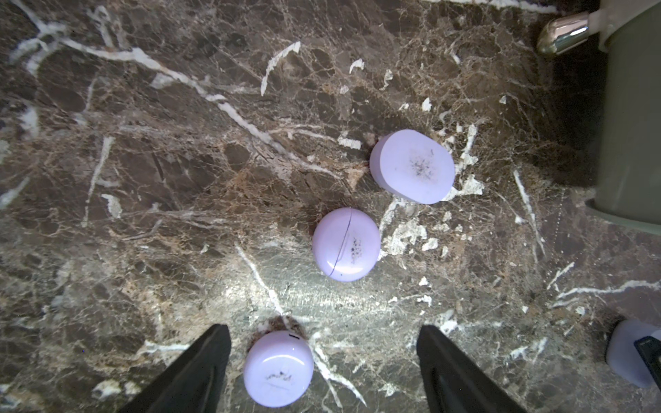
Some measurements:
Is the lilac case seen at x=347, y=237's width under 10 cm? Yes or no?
yes
